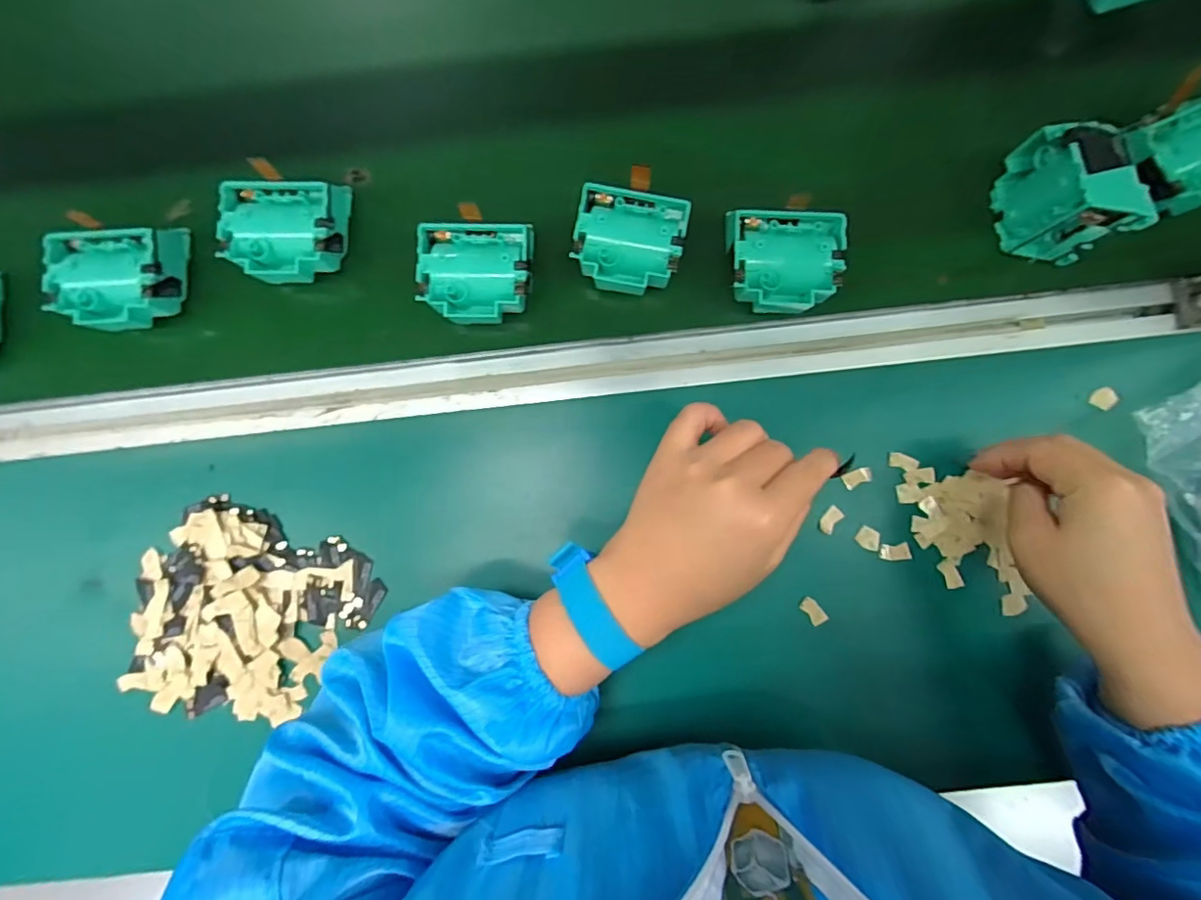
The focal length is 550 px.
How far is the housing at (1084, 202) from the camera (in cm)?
35.6
